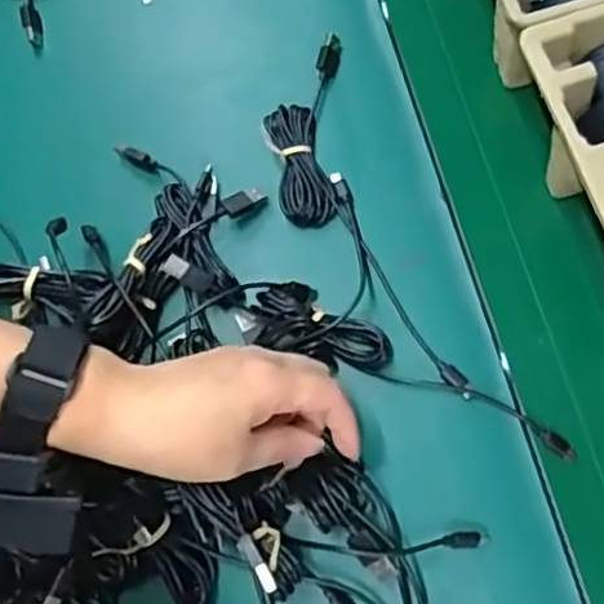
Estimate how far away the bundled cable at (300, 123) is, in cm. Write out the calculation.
Opposite edges: (328, 34), (324, 226)
Real size ≈ 13.6 cm
Size in pixels = √((328 − 324)² + (226 − 34)²) = 192 px
Focal length ≈ 770 px
Distance = focal length × real size ÷ size in pixels = 770 × 13.6 ÷ 192 = 54.5 cm
